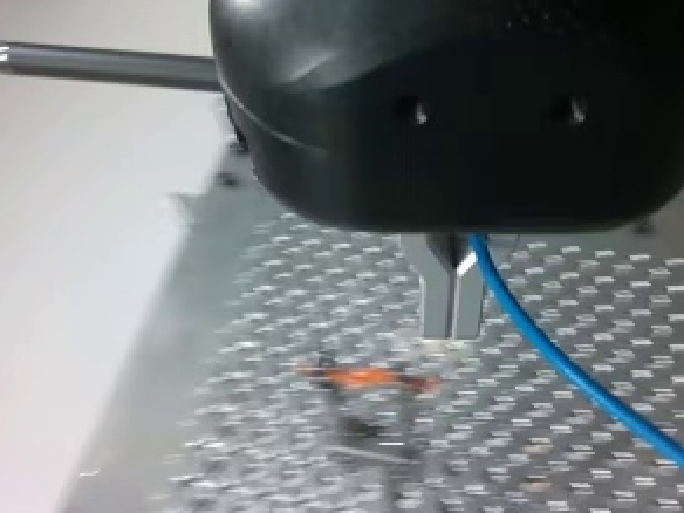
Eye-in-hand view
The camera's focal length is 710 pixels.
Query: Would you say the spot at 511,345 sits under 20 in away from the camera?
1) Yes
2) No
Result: 1
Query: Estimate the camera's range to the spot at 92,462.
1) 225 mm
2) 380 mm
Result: 2
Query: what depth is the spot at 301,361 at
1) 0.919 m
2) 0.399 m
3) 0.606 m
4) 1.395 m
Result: 2
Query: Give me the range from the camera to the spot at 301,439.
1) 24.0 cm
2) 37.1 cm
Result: 2
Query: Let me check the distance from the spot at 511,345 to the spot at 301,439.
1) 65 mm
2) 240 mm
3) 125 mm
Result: 3
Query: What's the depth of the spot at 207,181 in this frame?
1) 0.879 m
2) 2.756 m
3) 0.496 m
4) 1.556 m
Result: 3
